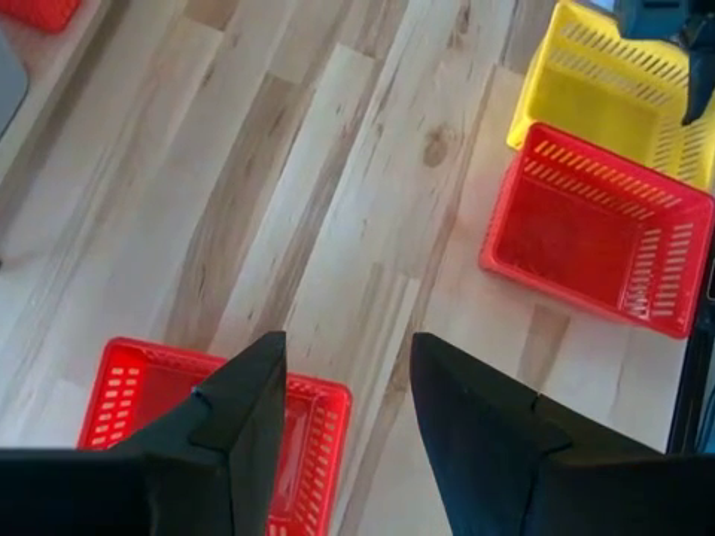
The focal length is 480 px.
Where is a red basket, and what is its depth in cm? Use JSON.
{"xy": [602, 228], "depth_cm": 39.9}
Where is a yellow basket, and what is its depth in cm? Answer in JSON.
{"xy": [605, 82], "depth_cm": 42.5}
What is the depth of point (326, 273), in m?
0.370
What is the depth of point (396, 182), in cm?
39.0
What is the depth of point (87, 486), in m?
0.034
